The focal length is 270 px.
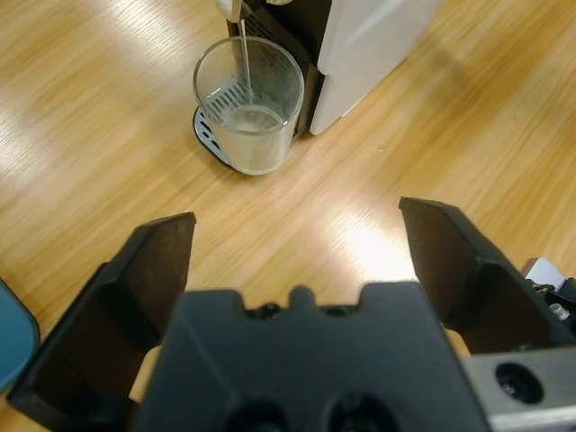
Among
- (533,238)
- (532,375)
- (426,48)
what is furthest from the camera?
(426,48)

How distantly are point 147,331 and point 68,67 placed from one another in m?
0.336

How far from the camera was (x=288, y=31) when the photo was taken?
16.7 centimetres

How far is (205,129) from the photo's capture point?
10.06 inches

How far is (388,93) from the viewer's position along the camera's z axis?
0.315m

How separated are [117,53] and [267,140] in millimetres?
227

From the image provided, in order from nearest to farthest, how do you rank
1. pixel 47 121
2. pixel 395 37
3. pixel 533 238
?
pixel 395 37
pixel 47 121
pixel 533 238

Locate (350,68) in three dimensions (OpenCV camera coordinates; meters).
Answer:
(0.044, -0.129, 0.209)

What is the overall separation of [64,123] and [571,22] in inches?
27.77

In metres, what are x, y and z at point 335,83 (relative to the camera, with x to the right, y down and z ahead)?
(0.032, -0.118, 0.211)

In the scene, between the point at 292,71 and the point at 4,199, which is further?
the point at 4,199

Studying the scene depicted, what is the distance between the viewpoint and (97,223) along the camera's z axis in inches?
9.97

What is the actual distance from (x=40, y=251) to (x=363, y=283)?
1.016ft

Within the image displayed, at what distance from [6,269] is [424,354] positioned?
0.345 metres

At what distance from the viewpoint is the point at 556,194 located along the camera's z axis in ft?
1.057

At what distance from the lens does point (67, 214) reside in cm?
25.1

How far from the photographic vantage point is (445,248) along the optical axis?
0.088 m

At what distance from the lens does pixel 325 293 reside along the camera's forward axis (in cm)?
27.0

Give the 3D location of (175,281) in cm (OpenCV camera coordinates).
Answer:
(-4.4, 1.8, 10.0)

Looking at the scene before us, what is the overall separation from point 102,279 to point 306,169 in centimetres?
24.1

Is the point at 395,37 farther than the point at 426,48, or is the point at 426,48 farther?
the point at 426,48

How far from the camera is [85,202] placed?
0.836 ft

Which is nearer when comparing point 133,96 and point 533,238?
point 133,96
